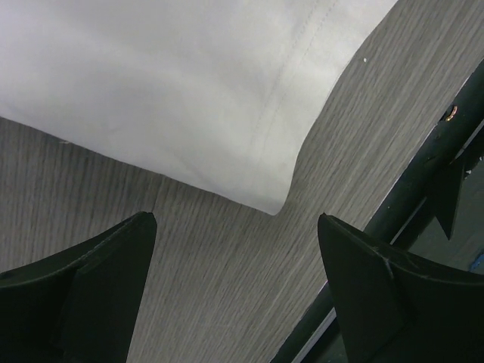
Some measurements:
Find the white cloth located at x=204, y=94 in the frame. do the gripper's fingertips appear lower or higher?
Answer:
lower
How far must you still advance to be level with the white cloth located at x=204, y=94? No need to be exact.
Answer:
3 cm
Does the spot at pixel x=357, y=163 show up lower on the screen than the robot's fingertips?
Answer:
no
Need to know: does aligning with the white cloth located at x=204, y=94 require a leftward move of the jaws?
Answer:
yes
